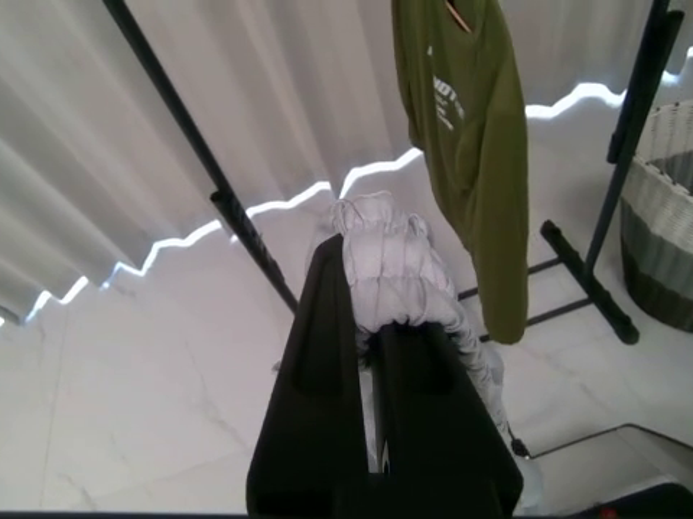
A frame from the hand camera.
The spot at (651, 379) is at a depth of 44.9 in.
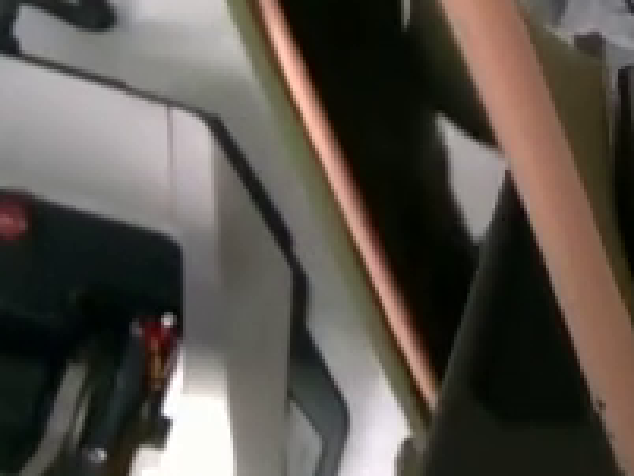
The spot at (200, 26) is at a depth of 43.0 in.
